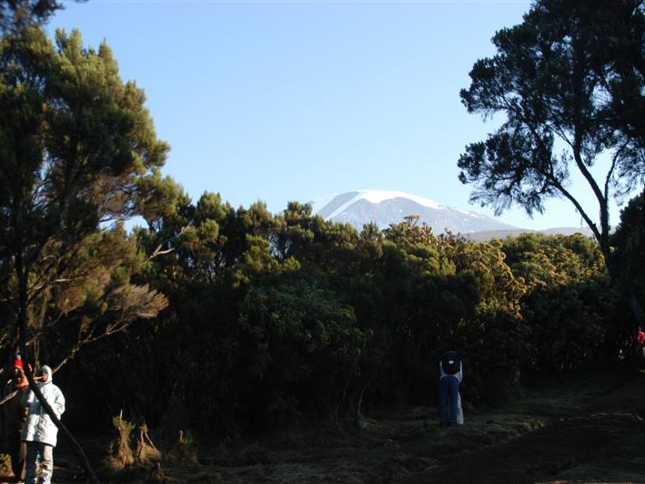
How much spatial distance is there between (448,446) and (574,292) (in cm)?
1090

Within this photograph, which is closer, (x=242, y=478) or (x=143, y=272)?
(x=242, y=478)

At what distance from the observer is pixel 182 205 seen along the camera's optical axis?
52.4ft

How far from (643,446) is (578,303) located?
933 centimetres

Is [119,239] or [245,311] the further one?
[245,311]

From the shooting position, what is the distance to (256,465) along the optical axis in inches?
424

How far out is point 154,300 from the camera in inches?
405

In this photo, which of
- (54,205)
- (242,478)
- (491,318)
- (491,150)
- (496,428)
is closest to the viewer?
(54,205)

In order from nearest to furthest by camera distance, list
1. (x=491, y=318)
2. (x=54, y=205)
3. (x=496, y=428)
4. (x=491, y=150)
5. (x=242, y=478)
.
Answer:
(x=54, y=205) < (x=242, y=478) < (x=491, y=150) < (x=496, y=428) < (x=491, y=318)

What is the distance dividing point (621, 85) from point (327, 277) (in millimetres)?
7734

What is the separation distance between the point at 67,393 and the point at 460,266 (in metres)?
10.4

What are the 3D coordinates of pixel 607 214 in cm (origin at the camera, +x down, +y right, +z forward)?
(-41, 424, 1025)

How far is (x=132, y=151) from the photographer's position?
28.4 ft

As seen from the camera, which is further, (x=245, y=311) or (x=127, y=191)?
(x=245, y=311)

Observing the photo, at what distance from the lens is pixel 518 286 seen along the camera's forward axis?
1908 centimetres

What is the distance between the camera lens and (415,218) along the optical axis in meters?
23.4

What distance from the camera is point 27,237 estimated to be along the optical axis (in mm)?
8004

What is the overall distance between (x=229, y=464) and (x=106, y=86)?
19.9ft

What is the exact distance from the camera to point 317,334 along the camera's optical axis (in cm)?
1263

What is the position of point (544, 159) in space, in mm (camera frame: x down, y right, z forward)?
(-1348, 3635, 11277)

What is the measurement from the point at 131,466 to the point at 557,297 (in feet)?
49.3

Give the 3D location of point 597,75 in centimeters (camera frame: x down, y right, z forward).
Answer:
(-254, 419, 1049)

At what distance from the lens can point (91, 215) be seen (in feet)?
27.4
